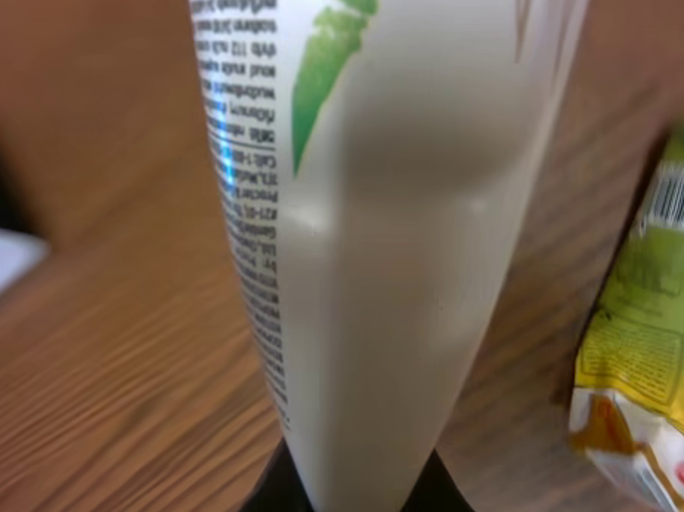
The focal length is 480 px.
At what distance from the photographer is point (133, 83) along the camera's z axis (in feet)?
0.735

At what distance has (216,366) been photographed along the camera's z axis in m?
0.217

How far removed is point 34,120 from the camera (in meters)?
0.238

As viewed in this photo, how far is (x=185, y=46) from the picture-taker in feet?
0.712

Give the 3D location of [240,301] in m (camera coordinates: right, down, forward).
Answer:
(-0.045, 0.020, 0.214)

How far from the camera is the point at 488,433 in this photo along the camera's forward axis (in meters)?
0.188

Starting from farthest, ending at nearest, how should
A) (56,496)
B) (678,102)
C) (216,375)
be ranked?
(56,496) → (216,375) → (678,102)

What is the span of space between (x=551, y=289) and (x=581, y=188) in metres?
0.040

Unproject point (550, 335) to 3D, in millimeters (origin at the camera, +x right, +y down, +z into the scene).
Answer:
(80, 31, 182)

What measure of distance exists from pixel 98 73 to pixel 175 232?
0.282 ft

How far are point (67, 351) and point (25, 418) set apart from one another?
43 millimetres

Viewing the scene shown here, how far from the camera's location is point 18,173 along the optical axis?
0.790ft

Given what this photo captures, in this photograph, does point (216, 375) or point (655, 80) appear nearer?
point (655, 80)

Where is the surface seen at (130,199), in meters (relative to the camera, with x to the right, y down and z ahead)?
(-0.098, -0.026, 0.226)

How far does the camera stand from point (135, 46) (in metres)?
0.223

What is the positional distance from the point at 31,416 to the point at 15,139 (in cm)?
13.9

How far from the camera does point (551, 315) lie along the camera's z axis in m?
0.182

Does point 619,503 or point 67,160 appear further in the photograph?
point 67,160

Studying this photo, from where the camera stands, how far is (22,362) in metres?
0.243

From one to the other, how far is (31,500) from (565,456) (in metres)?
0.255

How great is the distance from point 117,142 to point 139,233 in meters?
0.045

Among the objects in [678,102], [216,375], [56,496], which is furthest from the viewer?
[56,496]
